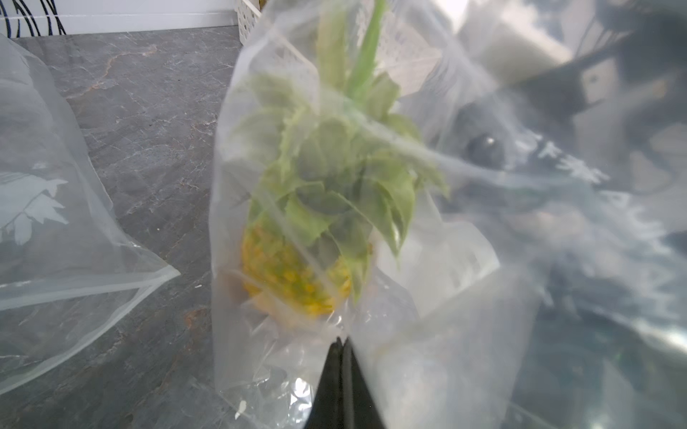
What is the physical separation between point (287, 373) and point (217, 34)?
53.6 centimetres

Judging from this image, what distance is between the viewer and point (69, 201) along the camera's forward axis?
23.0cm

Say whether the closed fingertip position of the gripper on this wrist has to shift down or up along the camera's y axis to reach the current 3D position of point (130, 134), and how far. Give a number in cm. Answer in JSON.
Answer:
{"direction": "up", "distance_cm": 14.3}

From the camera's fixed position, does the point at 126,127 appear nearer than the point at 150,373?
No

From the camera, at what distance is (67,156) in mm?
251

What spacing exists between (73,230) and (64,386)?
0.123 metres

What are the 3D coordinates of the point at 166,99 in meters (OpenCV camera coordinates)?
(-0.241, -0.153, 0.332)

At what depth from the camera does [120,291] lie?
205 millimetres

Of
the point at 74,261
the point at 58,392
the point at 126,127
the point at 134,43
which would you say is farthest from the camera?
the point at 134,43

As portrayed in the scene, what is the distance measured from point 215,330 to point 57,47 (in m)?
0.425

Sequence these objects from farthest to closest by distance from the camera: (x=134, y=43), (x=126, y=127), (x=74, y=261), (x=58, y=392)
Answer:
(x=134, y=43) → (x=126, y=127) → (x=74, y=261) → (x=58, y=392)

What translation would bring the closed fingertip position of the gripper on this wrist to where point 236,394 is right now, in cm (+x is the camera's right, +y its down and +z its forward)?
(-8.5, 8.5, 9.9)

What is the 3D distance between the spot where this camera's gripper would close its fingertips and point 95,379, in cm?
20.6

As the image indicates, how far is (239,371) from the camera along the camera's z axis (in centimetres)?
20.3

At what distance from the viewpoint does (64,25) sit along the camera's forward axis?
0.358 meters

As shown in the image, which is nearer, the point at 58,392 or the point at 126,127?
the point at 58,392

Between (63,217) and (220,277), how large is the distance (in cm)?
14.9

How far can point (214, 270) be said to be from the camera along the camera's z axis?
0.780ft

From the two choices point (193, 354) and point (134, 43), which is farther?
point (134, 43)

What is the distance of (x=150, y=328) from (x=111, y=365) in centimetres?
3.0

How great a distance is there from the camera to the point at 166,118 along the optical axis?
31.4 cm

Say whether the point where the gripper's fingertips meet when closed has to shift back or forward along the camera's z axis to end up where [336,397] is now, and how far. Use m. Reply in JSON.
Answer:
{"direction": "back", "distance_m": 0.030}

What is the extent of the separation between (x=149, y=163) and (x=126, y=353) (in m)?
0.188

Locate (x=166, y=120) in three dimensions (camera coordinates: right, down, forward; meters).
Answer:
(-0.228, -0.118, 0.313)

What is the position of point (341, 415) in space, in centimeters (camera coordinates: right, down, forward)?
(0.0, 4.8, 6.1)

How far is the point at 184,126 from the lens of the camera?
31.6cm

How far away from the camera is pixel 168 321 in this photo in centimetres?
20.5
